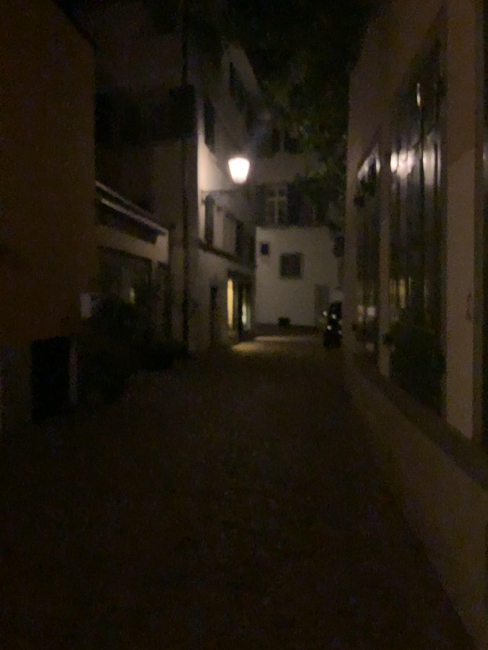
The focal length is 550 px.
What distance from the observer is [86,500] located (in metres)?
4.10

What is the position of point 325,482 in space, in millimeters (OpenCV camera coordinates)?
(674, 1349, 4508)

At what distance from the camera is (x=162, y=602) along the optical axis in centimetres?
279

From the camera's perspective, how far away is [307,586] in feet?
9.51

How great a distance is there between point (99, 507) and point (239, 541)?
1.13m

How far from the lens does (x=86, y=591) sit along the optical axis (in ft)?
9.50

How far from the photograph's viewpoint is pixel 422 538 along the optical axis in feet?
10.8

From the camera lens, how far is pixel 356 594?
9.24 feet

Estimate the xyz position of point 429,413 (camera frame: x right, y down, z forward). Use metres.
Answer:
(1.07, 0.55, 3.16)

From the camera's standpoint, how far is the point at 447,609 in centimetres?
265

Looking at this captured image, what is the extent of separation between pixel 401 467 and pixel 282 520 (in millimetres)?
977

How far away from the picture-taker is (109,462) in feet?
16.3

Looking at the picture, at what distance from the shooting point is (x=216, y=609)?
8.89 feet

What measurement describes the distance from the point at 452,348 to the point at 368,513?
1586mm

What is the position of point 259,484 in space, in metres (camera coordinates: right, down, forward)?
(0.13, 1.36, 4.47)
